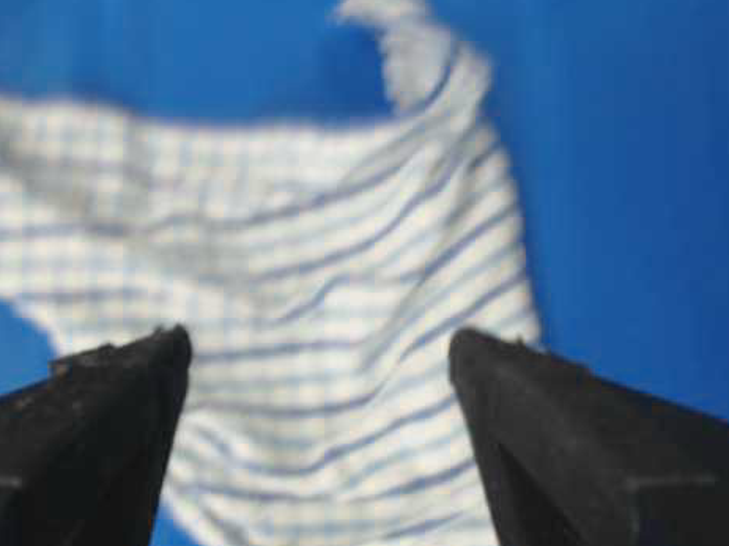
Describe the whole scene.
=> A wrinkled white cloth with a blue striped and checked pattern is spread loosely over a plain blue surface. Two dark gripper fingers reach in from the lower left and lower right corners. The cloth looks somewhat blurry.
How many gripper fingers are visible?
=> There are two gripper fingers visible.
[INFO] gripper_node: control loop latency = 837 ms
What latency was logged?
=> 837 ms
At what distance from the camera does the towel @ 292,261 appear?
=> I'd estimate 433 millimeters.
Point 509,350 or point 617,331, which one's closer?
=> Pretty sure it's point 509,350.
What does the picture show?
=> A rumpled white cloth with blue stripes and checks lies on a blue surface, with two dark gripper fingers in front of it.
